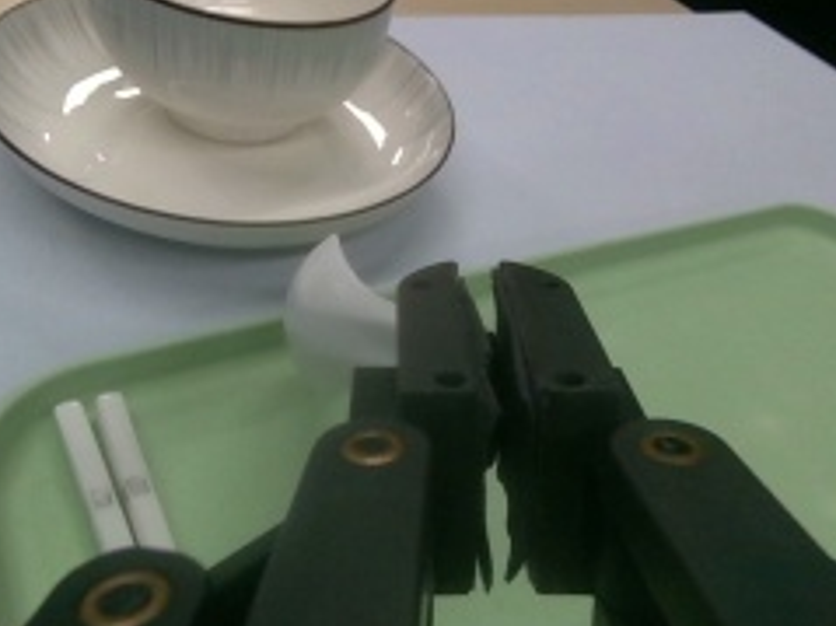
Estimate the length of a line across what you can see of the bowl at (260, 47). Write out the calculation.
Real span ≈ 9.9 cm
Edge pixels: (92, 4), (383, 46)
Span in pixels = sqrt((383 - 92)^2 + (46 - 4)^2) = 294 px
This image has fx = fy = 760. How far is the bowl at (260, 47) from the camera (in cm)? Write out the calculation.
Depth = focal length * real span / span in pixels = 760 * 9.9 / 294 = 25.6 cm
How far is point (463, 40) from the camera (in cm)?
44.2
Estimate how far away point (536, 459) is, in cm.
7.9
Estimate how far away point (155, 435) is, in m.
0.197
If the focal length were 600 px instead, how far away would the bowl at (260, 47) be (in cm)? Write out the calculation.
Depth = focal length * real span / span in pixels = 600 * 9.9 / 294 = 20.2 cm
